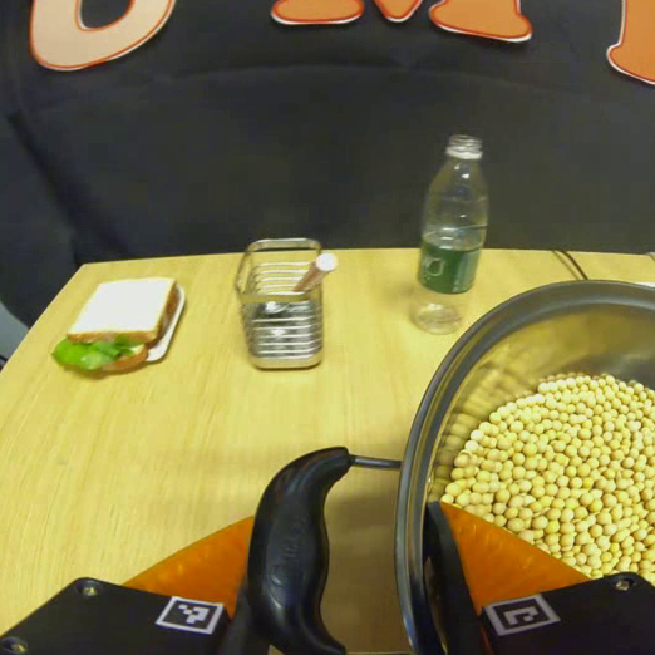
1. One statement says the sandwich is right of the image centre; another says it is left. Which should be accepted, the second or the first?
the second
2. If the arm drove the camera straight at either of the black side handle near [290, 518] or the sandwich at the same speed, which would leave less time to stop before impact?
the black side handle
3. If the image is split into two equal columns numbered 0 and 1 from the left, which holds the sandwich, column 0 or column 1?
column 0
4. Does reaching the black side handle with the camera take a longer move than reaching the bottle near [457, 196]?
no
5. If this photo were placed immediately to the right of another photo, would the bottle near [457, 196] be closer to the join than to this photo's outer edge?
no
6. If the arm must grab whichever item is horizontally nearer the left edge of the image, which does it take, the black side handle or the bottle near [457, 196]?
the black side handle
